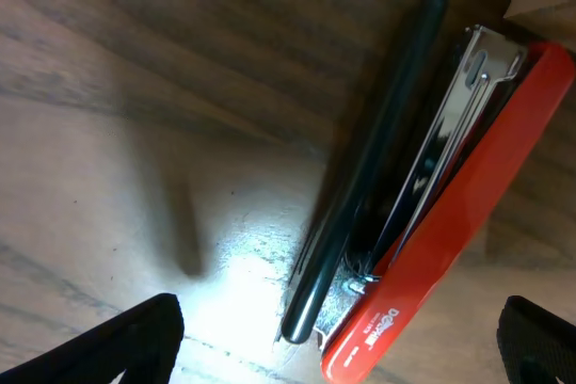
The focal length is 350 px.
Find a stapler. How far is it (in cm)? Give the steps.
Location: (410, 209)
Edges: (349, 167), (477, 229)
Apparent size = √((477 - 349)² + (229 - 167)²) = 142 px
True size ≈ 3.5 cm
Distance = focal length · true size / apparent size = 350 · 3.5 / 142 = 8.6 cm
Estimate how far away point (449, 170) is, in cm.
8.4
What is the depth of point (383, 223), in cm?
9.0
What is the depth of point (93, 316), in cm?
10.9
